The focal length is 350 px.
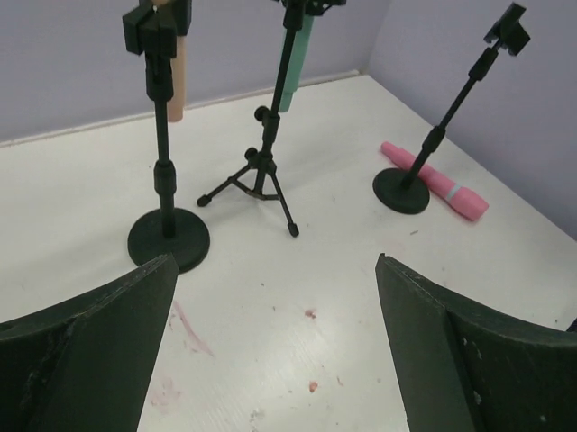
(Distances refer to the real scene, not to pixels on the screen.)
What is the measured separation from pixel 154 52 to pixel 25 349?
0.266 metres

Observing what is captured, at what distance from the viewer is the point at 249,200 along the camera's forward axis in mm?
582

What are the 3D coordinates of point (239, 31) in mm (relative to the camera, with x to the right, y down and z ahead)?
(-99, -363, 675)

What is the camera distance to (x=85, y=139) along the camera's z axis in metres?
0.593

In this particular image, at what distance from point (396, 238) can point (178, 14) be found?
453mm

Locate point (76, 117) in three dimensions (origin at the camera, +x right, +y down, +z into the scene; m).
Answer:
(-0.368, -0.177, 0.600)

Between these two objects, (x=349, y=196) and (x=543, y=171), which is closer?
(x=349, y=196)

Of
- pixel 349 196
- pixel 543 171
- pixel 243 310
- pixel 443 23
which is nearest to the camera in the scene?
pixel 243 310

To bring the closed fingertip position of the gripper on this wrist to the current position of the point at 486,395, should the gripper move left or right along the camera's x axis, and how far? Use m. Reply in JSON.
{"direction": "right", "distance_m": 0.044}

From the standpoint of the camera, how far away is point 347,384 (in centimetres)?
42.7

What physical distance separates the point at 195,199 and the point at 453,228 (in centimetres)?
45.9

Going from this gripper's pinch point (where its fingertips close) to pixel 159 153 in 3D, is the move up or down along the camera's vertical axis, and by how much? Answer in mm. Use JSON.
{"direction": "up", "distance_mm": 90}

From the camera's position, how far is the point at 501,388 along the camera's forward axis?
0.201 ft

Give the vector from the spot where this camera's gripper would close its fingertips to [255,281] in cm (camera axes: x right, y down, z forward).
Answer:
(-4.2, 6.6, 34.0)

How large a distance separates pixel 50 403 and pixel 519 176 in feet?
2.966

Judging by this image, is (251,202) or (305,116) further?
(305,116)

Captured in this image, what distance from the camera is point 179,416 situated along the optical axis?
370 mm

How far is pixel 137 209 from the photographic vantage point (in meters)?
0.524

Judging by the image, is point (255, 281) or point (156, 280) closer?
point (156, 280)

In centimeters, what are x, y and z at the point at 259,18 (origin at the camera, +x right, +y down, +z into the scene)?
(-6.1, -39.1, 67.7)

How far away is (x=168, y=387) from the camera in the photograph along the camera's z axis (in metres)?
0.385

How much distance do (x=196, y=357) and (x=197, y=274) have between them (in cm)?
11.2

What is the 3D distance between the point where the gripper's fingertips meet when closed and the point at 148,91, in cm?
24.7

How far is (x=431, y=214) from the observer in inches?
25.66

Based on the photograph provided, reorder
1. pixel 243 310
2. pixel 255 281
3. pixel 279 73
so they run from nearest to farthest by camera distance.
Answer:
1. pixel 279 73
2. pixel 243 310
3. pixel 255 281

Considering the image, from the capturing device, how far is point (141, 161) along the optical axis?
58.7cm

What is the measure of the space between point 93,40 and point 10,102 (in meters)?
0.154
